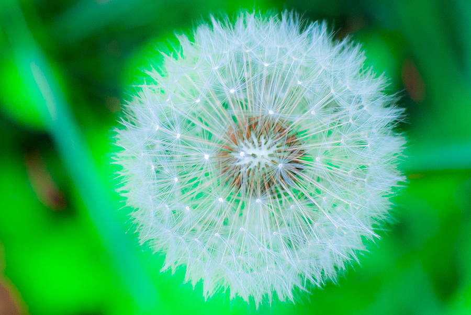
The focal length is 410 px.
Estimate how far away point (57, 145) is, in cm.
8.6
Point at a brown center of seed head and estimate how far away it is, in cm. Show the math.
Pixel: (260, 156)
Opposite edges: (220, 164), (301, 148)
Size in pixels = sqrt((301 - 220)^2 + (164 - 148)^2) = 83 px
True size ≈ 1.2 cm
Distance = focal length * true size / size in pixels = 410 * 1.2 / 83 = 5.9 cm
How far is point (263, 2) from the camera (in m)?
0.082
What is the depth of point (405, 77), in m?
0.082
